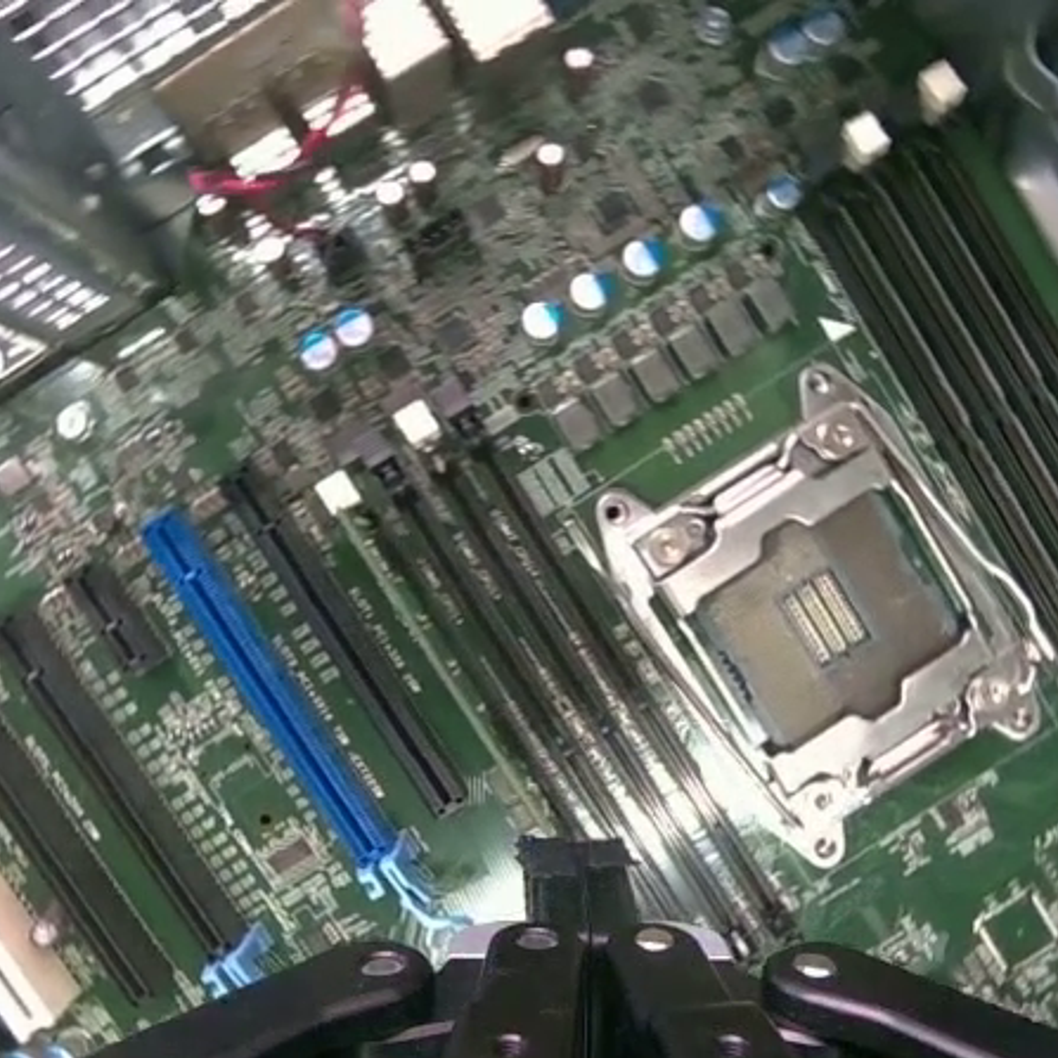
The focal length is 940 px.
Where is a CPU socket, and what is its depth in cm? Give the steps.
Position in the image: (827, 614)
Opposite edges: (732, 466), (929, 761)
Apparent span = √((929 - 732)² + (761 - 466)²) = 355 px
True span ≈ 8.4 cm
Depth = focal length × true span / apparent span = 940 × 8.4 / 355 = 22.2 cm
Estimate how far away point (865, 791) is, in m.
0.22
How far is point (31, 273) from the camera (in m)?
0.17
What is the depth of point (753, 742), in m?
0.22
